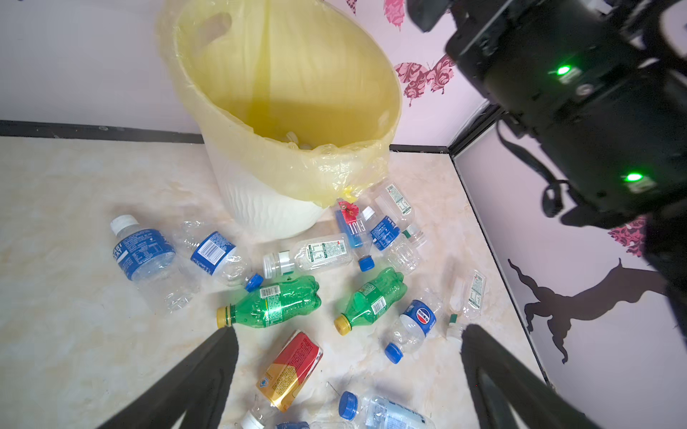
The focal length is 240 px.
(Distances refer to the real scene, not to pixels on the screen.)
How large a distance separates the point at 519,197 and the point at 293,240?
626mm

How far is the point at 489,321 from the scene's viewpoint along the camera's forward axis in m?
0.59

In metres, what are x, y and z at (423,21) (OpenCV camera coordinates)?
(0.045, -0.101, 0.142)

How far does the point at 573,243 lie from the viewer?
22.46 inches

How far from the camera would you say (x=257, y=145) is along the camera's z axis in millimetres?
216

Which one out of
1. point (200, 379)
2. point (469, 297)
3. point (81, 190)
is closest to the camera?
point (200, 379)

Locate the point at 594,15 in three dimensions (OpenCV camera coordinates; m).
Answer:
(0.130, -0.093, 0.126)

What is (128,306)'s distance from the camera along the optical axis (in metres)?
0.36

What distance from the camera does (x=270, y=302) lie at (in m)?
0.38

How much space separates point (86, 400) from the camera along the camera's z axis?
0.31m

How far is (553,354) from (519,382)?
0.81 metres

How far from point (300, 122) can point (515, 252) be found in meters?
0.68

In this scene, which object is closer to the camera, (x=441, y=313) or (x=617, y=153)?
(x=617, y=153)

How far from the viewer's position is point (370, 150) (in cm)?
26.1

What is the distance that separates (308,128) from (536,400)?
51.3 centimetres

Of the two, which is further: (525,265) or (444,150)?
(444,150)

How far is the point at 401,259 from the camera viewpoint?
51.2 centimetres
